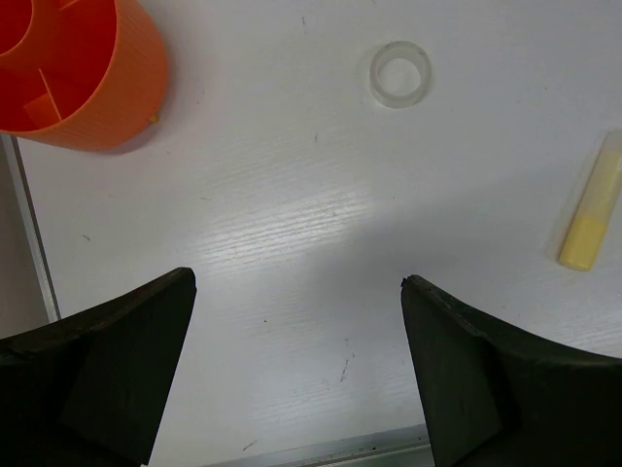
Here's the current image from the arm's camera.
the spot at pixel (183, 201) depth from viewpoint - 36 centimeters.
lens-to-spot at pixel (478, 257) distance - 33 centimeters.
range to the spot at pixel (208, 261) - 36 centimeters.
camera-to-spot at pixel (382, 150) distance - 34 centimeters.
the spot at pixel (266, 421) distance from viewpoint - 35 centimeters.
